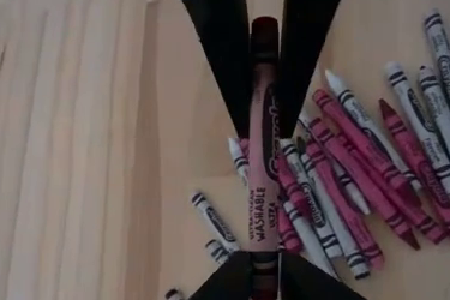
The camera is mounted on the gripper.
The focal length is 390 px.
Operator: Sideways distance, fingertips to the pink crayon seen at column 406, row 141 (cm)?
Robot: Just about 8.4 cm right.
Operator: How far is the pink crayon seen at column 406, row 141 in front of your fingers, counting only the direction they point (cm)?
Robot: 11.4 cm from the fingertips.
Operator: Compute the distance between the fingertips and the maroon-red crayon seen at column 436, row 234. In cm, please.
Robot: About 13.1 cm.
